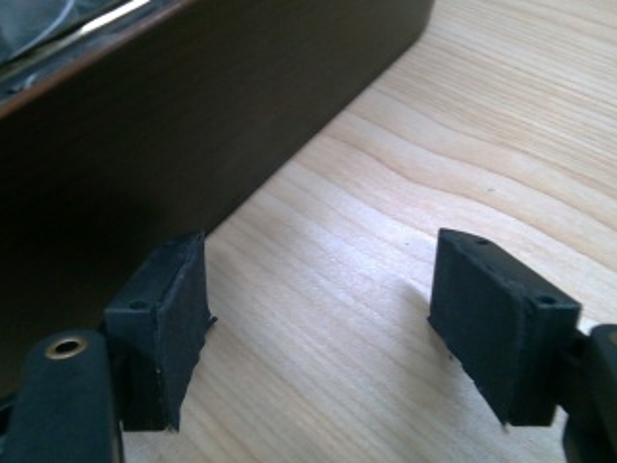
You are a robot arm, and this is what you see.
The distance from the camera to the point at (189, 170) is 0.090 m.
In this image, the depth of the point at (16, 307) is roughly 0.071 m.
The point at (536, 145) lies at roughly 0.140 m from the camera.
